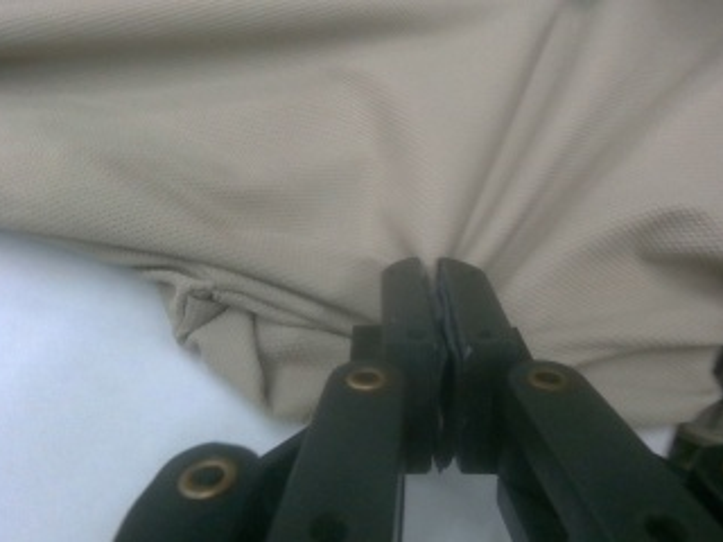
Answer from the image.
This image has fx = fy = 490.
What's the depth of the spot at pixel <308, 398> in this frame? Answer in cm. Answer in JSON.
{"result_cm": 9.7}
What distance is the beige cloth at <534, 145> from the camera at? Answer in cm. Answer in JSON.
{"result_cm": 12.2}
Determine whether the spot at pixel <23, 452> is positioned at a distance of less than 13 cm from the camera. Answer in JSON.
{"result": true}
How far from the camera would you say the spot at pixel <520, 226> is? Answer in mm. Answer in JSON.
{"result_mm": 110}
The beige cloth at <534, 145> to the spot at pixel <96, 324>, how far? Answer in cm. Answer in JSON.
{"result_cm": 10.9}
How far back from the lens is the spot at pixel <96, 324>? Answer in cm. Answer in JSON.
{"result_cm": 10.2}
